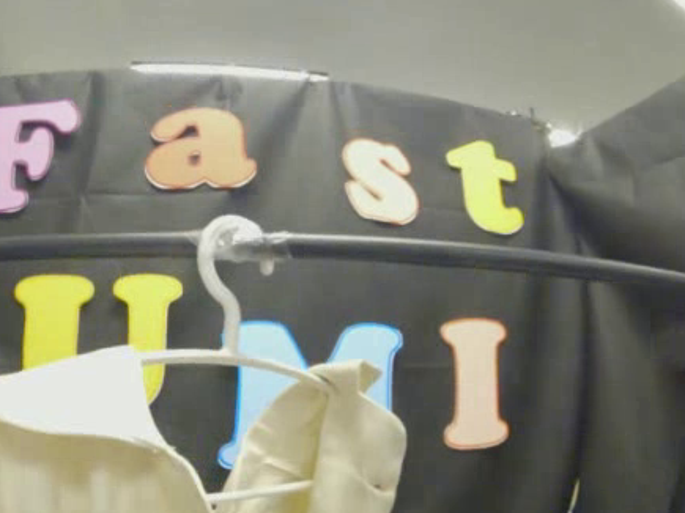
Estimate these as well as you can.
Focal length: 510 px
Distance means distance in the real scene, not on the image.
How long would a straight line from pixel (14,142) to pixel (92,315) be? Around 50.9 centimetres.
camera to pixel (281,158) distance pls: 110.0 centimetres or so.
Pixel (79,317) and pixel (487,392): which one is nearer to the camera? Pixel (79,317) is closer to the camera.
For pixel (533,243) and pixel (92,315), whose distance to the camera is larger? Pixel (533,243) is more distant.
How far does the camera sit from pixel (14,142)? Approximately 94.7 centimetres.
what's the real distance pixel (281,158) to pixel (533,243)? Close to 68.5 centimetres.
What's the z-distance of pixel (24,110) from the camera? The camera is 97.1 centimetres from pixel (24,110).
